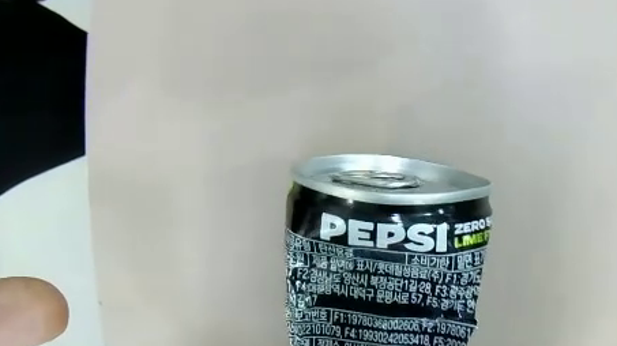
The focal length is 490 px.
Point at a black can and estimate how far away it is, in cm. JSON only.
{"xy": [388, 233], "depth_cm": 10.3}
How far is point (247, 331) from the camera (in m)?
0.175
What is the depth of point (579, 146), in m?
0.140
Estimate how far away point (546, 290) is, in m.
0.154
